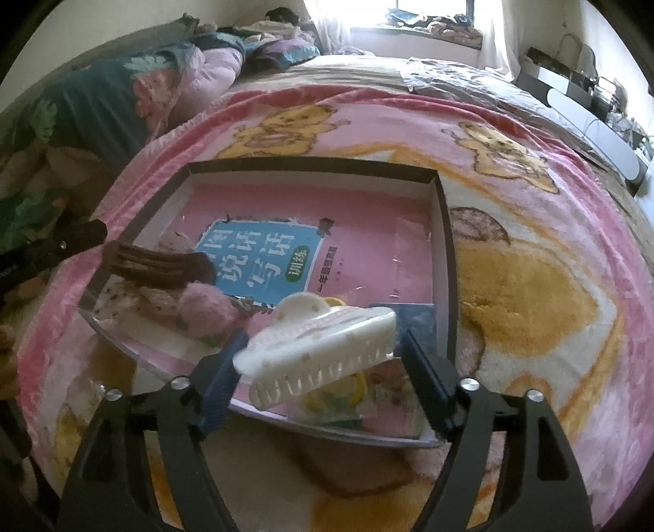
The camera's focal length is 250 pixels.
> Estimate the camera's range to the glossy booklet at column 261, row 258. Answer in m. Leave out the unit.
0.203
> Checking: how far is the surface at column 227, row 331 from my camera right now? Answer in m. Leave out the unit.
0.162
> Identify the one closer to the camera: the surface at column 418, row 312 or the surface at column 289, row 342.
surface at column 289, row 342
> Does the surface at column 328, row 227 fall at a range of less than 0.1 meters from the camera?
no
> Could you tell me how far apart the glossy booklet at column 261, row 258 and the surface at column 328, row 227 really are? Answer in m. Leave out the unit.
0.065
